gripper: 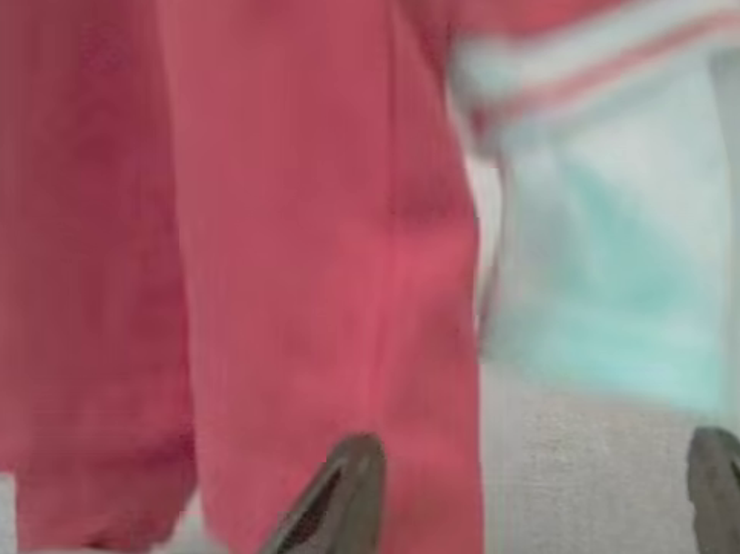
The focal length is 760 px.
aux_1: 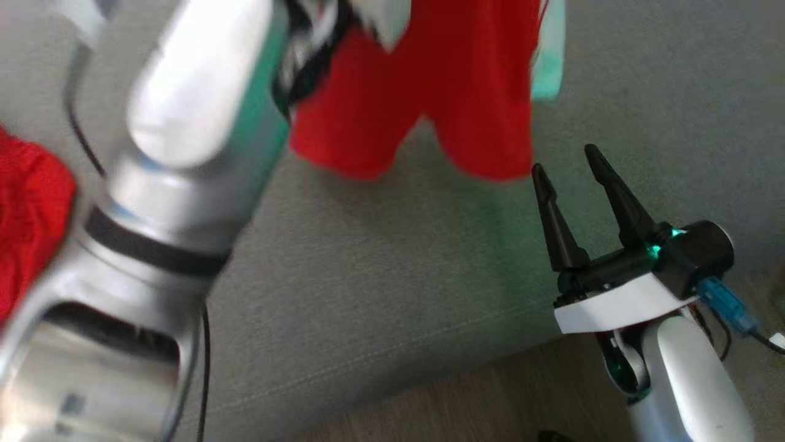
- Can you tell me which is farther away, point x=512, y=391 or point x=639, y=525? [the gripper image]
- Point x=512, y=391.
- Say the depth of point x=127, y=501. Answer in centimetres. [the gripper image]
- 25.4 centimeters.
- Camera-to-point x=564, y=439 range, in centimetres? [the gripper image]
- 34.1 centimeters.
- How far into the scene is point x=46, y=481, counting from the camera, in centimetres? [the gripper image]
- 24.6 centimeters.
